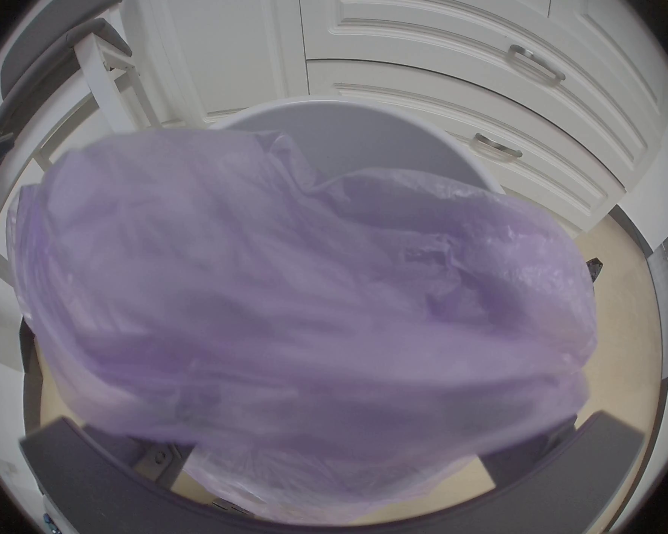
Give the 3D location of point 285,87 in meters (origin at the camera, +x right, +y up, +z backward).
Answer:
(-0.099, 0.383, -0.316)

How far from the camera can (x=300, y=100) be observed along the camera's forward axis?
0.422 ft

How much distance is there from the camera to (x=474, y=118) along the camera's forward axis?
261 mm

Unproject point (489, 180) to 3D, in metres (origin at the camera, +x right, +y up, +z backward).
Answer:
(0.108, 0.059, -0.107)

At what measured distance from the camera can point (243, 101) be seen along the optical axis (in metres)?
0.359

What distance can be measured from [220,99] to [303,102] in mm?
464

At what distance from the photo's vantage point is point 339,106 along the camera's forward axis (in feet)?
0.428

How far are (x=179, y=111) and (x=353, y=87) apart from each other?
54.8 centimetres

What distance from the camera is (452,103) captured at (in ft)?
0.838

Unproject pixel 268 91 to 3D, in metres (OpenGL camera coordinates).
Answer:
(-0.142, 0.392, -0.328)

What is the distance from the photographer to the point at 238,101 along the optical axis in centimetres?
36.0

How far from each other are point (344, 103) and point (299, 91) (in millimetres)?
317

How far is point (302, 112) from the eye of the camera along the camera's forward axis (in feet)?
0.446

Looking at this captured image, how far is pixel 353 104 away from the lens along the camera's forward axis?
128 mm

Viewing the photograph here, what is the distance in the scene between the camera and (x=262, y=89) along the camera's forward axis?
12.83 inches
